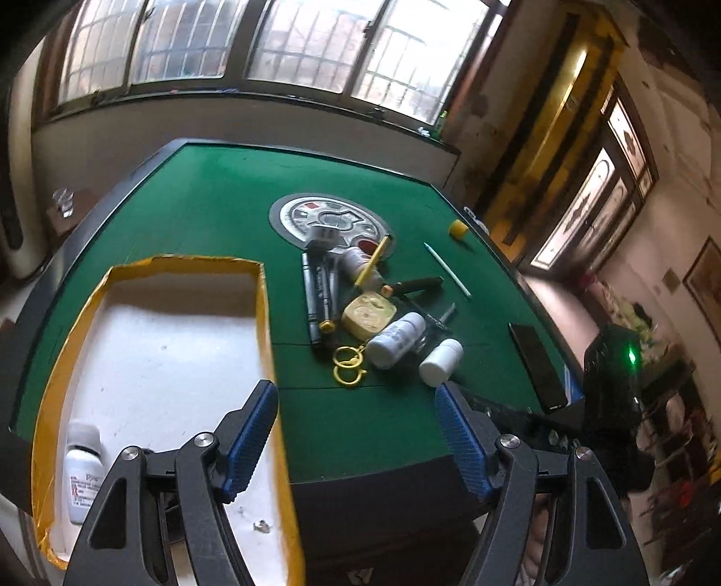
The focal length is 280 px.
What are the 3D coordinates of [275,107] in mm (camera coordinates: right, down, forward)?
(-391, -983, 1031)

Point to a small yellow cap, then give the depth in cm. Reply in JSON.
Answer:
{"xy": [458, 229], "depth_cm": 57.8}

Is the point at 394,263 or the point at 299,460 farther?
the point at 394,263

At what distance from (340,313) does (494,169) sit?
1778 millimetres

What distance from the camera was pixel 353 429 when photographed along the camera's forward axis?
227 millimetres

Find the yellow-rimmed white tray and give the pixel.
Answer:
(266,325)

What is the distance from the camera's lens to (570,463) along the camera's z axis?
58 millimetres

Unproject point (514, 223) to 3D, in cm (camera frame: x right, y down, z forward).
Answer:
(105.3, -57.4, 155.5)

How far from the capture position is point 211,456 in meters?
0.065

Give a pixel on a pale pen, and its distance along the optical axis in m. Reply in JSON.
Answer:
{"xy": [446, 269], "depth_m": 0.472}

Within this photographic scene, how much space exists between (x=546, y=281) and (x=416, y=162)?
243.3cm

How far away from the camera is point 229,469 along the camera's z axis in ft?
0.208

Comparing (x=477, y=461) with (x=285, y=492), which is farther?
(x=285, y=492)

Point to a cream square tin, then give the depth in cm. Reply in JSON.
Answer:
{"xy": [370, 314], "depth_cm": 30.6}

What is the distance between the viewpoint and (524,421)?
126 mm

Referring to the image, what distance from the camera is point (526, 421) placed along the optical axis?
4.93 inches

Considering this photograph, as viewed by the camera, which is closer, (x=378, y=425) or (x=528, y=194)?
(x=378, y=425)

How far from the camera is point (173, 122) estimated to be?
893 millimetres

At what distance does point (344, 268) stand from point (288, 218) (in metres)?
0.154

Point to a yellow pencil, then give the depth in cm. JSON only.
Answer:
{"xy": [372, 260], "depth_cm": 33.6}

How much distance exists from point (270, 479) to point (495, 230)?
5.970ft

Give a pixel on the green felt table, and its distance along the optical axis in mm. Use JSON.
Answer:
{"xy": [216, 203], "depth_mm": 402}

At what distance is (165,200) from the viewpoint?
36.8cm
